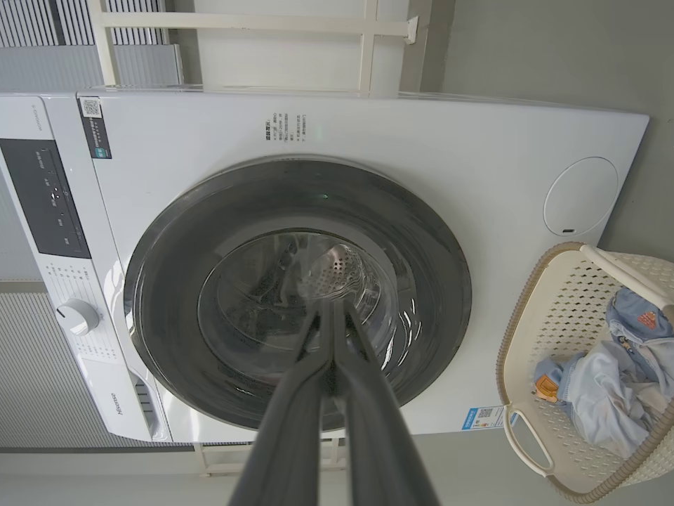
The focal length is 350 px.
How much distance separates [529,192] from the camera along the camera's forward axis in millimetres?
447

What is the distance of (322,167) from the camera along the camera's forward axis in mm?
381

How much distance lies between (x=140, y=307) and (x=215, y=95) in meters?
0.266

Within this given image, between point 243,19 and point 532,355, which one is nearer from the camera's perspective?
point 532,355

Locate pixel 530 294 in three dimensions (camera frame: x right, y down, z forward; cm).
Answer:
(26.9, 5.7, 48.9)

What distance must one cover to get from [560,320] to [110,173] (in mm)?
625

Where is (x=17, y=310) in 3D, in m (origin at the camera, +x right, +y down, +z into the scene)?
(-1.547, 0.279, 1.569)

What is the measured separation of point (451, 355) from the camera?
0.521 metres

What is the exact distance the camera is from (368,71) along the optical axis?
1073 millimetres

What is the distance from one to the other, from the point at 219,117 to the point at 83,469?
2623 mm

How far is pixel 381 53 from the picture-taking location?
3.688ft

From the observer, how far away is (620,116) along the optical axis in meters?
0.416

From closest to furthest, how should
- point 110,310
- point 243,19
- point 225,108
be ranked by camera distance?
point 225,108, point 110,310, point 243,19

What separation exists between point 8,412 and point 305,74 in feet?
8.497

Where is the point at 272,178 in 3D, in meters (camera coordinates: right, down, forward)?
(-0.070, -0.081, 0.374)

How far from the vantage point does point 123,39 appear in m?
1.059

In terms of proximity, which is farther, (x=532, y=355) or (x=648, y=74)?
(x=532, y=355)

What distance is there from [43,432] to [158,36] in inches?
97.15

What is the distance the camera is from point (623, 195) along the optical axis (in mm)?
470

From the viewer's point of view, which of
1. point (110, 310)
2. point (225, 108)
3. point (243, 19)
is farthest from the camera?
point (243, 19)

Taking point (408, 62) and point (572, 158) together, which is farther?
point (408, 62)

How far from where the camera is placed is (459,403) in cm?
62.1

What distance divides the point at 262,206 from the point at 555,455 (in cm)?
49.1
